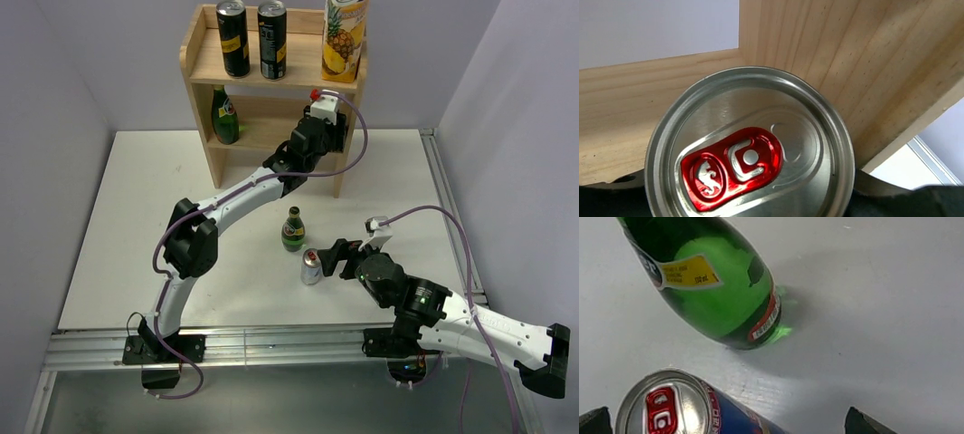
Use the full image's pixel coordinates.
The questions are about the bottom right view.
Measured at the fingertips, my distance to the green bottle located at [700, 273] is 12 cm.
